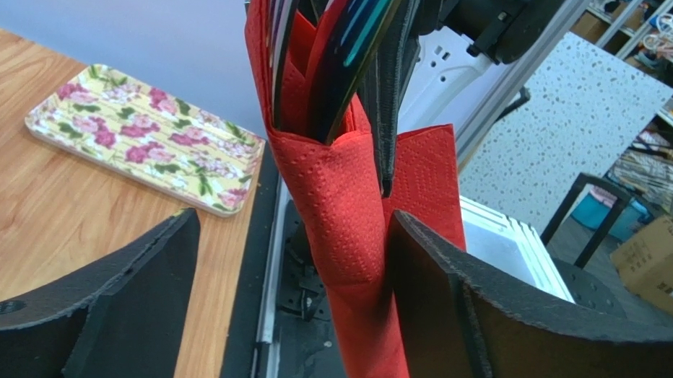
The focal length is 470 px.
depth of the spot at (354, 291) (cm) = 12.8
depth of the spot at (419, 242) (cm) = 12.0
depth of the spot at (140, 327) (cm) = 9.4
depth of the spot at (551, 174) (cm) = 251.7
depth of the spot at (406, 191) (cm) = 17.7
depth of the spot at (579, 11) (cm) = 73.7
